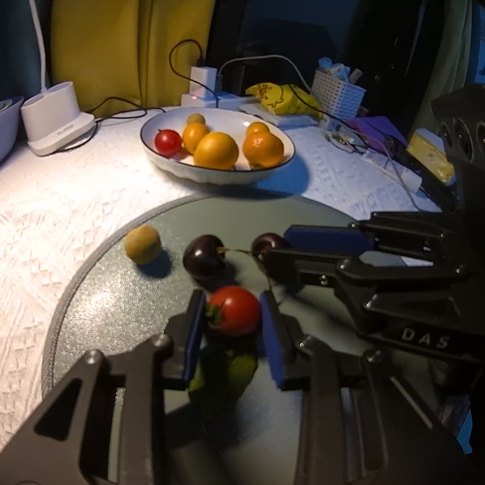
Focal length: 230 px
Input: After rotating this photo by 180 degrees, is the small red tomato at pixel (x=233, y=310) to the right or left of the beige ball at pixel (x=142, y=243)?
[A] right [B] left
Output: [B]
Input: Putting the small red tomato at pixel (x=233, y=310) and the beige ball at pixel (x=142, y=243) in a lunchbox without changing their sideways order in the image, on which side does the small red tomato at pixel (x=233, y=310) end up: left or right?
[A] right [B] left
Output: [A]
